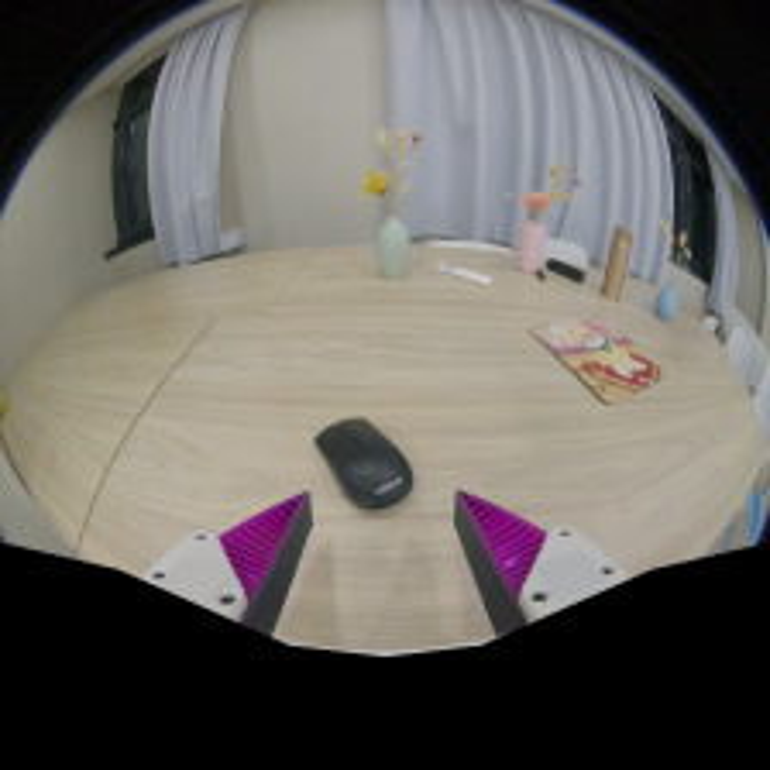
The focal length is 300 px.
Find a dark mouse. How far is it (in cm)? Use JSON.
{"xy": [366, 465], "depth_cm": 23.3}
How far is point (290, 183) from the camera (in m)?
1.049
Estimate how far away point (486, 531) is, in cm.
11.3
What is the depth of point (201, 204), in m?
0.900
